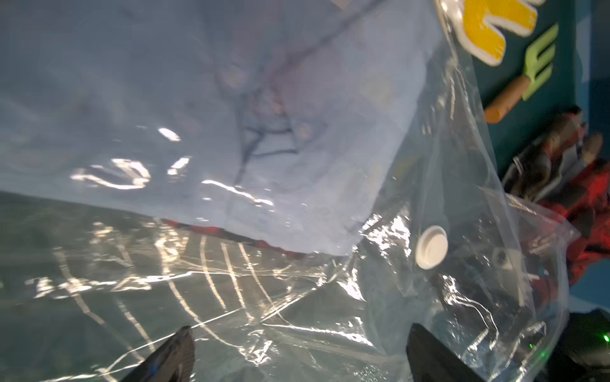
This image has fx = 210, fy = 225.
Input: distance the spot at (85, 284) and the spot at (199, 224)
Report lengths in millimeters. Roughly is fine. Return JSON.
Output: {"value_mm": 86}
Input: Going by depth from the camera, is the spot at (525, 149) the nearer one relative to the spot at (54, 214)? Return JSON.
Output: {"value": false}
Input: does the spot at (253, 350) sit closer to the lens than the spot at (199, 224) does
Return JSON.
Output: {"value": false}
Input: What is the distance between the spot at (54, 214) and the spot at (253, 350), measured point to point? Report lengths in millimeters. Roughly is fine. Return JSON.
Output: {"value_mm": 216}
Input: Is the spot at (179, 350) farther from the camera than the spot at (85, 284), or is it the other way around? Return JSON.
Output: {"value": "spot at (85, 284)"}
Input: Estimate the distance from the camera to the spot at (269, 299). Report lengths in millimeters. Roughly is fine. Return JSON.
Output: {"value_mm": 232}
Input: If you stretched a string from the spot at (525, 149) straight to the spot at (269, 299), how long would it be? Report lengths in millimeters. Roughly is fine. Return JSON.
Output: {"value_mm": 465}
